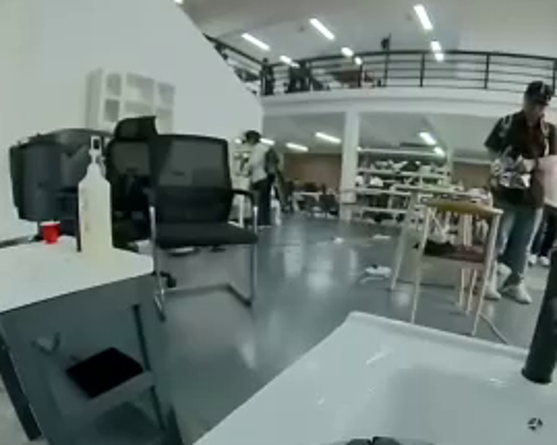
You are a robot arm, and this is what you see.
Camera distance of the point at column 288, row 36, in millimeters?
6707

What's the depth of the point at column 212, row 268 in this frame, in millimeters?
2600

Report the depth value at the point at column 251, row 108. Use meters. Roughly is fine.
4.97

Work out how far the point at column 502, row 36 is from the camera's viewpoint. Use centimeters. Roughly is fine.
413

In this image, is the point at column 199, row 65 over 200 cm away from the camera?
yes

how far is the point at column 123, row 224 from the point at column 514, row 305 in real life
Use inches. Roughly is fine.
106

